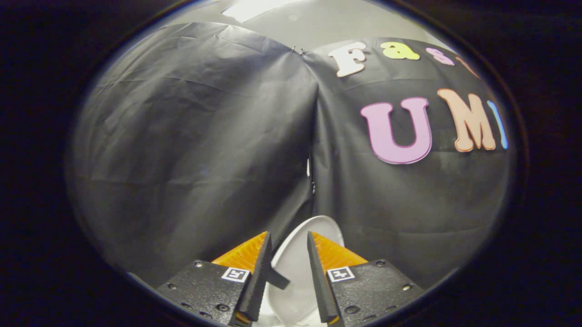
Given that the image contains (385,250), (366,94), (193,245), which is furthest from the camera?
(366,94)

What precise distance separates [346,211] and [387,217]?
16.4 centimetres

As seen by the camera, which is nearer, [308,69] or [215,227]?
[215,227]

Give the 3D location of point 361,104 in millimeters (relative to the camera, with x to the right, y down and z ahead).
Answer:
(300, -324, 554)

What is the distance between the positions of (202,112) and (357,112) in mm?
595

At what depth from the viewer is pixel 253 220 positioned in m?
0.334

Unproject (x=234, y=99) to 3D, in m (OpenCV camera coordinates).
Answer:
(-0.193, -0.246, 0.389)

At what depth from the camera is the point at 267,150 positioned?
0.397m

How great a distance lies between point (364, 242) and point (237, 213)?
18.83 inches

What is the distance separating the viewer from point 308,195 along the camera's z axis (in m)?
0.478

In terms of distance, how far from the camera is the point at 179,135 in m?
0.266

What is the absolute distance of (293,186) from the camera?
455mm

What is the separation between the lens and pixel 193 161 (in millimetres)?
283

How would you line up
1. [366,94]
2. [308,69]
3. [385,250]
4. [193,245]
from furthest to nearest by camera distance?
[308,69] > [366,94] > [385,250] > [193,245]

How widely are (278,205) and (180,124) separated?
1.215ft

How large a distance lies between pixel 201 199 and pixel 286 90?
540 millimetres

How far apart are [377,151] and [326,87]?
0.477 metres

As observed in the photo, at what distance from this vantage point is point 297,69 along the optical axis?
25.28 inches

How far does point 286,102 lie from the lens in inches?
19.63

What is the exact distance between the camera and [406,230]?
367 millimetres

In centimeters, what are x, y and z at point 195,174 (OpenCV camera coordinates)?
(-22.9, 1.9, 27.8)

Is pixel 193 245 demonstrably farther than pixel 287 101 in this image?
No

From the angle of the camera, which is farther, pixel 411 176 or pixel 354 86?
pixel 354 86
